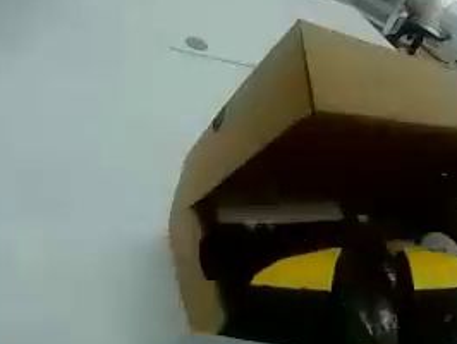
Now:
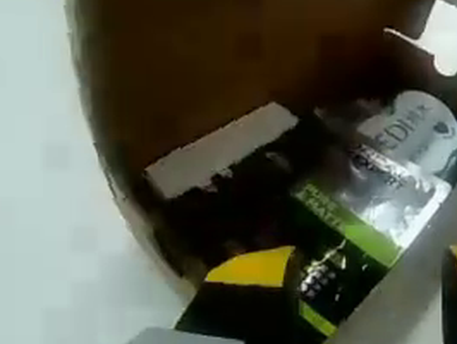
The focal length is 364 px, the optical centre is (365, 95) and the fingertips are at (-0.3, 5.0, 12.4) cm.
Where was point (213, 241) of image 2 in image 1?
[237, 270]
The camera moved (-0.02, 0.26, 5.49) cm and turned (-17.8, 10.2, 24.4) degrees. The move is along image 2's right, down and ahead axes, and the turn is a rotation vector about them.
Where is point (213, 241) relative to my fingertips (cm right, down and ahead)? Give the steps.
In image 1: (237, 270)
Lens distortion: too large to triangulate
Estimated depth ≈ 17.0 cm
Right of the camera ≈ -8.0 cm
Down from the camera ≈ 7.8 cm
Offset = (right, down, depth) − fingertips = (-8.0, 7.8, 17.0) − (-0.3, 5.0, 12.4) = (-7.7, 2.8, 4.6) cm
Between the fingers? no
